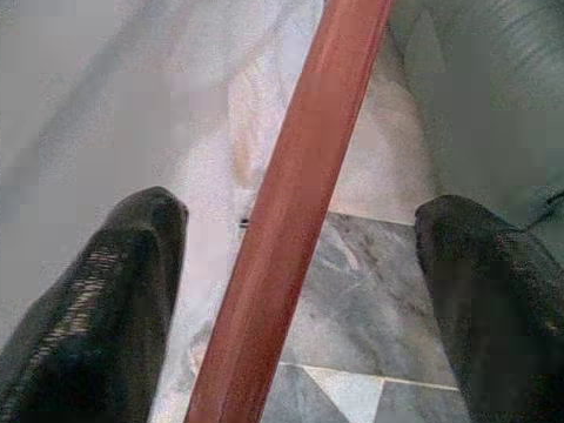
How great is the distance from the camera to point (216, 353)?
0.10 metres

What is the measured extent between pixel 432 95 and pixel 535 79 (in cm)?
26.0

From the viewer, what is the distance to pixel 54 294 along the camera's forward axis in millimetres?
62

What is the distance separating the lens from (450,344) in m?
0.09

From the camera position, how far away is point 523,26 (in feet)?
2.18

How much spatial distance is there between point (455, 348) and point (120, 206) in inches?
2.63

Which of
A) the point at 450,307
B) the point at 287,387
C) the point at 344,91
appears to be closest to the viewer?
the point at 450,307

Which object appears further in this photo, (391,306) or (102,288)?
(391,306)

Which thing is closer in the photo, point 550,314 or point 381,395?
point 550,314

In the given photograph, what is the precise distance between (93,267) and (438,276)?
63 millimetres

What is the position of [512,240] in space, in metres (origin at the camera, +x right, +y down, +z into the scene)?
(0.036, 0.004, 0.076)

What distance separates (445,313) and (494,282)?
0.072 ft

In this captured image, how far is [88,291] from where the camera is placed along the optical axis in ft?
0.20

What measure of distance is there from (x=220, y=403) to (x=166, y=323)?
21 mm

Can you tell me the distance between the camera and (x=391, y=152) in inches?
39.52

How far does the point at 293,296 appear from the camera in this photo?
0.346 feet

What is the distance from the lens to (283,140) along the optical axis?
11.5 cm

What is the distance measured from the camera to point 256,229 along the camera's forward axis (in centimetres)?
10.8

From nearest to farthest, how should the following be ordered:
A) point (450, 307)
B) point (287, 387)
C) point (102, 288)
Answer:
point (102, 288) → point (450, 307) → point (287, 387)

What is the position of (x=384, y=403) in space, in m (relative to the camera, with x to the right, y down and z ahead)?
(0.159, 0.298, 0.754)

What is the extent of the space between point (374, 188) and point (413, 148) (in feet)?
0.48

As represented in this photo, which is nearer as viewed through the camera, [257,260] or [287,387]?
[257,260]

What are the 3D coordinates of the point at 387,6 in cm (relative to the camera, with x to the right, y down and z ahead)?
(2.9, -5.6, 13.0)
